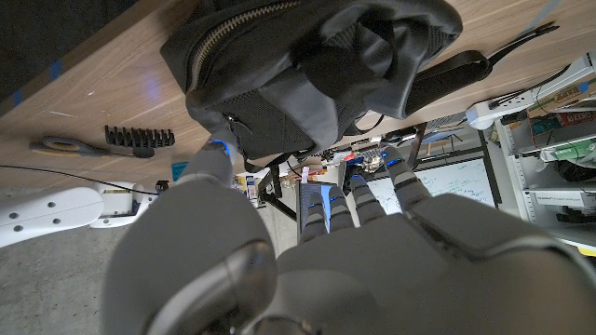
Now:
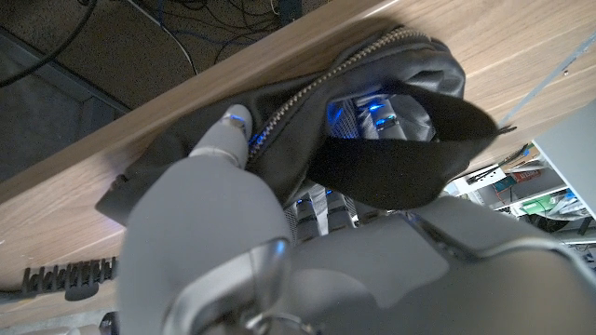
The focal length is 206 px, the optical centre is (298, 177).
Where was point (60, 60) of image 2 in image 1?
out of view
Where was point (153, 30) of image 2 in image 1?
out of view
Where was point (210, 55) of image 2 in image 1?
out of view
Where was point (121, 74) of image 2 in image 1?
out of view
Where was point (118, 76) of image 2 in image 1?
out of view
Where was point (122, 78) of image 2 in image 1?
out of view
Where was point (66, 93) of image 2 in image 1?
out of view
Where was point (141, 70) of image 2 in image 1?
out of view
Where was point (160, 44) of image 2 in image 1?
out of view
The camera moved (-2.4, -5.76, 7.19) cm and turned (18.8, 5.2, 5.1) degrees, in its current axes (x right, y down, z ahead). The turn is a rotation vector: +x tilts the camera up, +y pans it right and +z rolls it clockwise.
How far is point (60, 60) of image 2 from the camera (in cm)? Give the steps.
Match in image 1: out of view, so can't triangulate
Depth by eye ≈ 96.6 cm
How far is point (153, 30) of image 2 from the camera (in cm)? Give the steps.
Match in image 1: out of view, so can't triangulate
Depth by eye ≈ 97.8 cm
